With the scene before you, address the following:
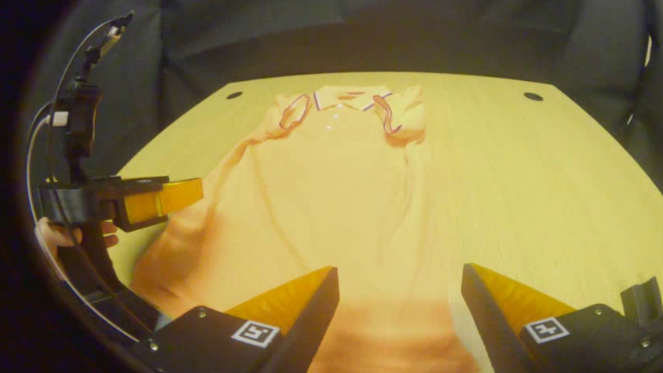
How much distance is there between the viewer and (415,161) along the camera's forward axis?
1.072 ft

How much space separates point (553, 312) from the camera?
0.201 ft

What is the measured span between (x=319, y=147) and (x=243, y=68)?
597mm

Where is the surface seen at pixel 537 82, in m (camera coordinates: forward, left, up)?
(0.484, -0.580, 0.347)

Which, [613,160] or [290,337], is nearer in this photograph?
[290,337]

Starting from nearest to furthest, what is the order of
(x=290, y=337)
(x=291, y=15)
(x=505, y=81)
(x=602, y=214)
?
(x=290, y=337) < (x=602, y=214) < (x=505, y=81) < (x=291, y=15)

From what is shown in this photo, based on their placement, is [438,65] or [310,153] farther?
[438,65]

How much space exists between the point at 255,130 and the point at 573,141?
0.587 meters

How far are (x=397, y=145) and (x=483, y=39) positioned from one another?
47.1 cm

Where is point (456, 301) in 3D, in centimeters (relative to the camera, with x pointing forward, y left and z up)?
(18.2, -10.2, -12.1)

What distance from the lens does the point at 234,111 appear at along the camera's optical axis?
575mm

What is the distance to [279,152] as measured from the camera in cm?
39.3

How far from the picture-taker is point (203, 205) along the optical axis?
1.044 ft

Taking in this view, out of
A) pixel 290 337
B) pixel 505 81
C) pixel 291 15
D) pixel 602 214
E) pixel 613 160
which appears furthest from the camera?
pixel 291 15

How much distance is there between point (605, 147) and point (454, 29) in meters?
0.493

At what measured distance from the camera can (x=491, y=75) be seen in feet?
1.743

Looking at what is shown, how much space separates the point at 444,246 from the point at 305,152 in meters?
0.251

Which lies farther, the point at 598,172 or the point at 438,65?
the point at 438,65

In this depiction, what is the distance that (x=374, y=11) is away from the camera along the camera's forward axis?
1.630 ft

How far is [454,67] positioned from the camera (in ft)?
1.822

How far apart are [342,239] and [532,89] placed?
648 millimetres

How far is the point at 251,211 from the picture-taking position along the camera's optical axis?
12.10 inches

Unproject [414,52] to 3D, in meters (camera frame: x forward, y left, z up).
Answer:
(0.557, -0.202, 0.410)
